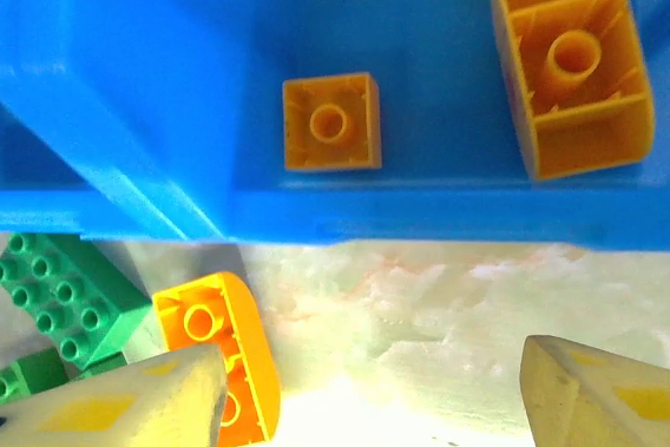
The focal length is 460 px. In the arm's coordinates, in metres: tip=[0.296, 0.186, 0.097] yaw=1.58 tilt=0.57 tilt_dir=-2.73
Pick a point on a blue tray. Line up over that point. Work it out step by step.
Blue tray: pixel (150, 22)
Where the gripper would land: (427, 294)
Error right in the image ≈ -0.047 m
Error up in the image ≈ 0.074 m
Image right, in the arm's axes = (cos(yaw), sin(yaw)) = (cos(1.58), sin(1.58)) = (-0.009, 1.000)
Image up, in the arm's axes = (-sin(yaw), cos(yaw)) = (-1.000, -0.009)
Move = error right · image right + error up · image up = -0.047 · (-0.009, 1.000) + 0.074 · (-1.000, -0.009) = (-0.074, -0.048) m
New position = tip + move = (0.296, 0.186) + (-0.074, -0.048) = (0.222, 0.138) m
Length of the move = √((-0.074)² + (-0.048)²) = 0.088 m
Lined up before moving (within 0.02 m)? 0.088 ≥ 0.02, so no
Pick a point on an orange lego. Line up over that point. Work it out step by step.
Orange lego: pixel (333, 110)
Where the gripper would land: (427, 294)
Error right in the image ≈ -0.026 m
Error up in the image ≈ 0.068 m
Image right, in the arm's axes = (cos(yaw), sin(yaw)) = (cos(1.58), sin(1.58)) = (-0.009, 1.000)
Image up, in the arm's axes = (-sin(yaw), cos(yaw)) = (-1.000, -0.009)
Move = error right · image right + error up · image up = -0.026 · (-0.009, 1.000) + 0.068 · (-1.000, -0.009) = (-0.068, -0.027) m
New position = tip + move = (0.296, 0.186) + (-0.068, -0.027) = (0.228, 0.159) m
Length of the move = √((-0.068)² + (-0.027)²) = 0.073 m
Lined up before moving (within 0.02 m)? 0.073 ≥ 0.02, so no
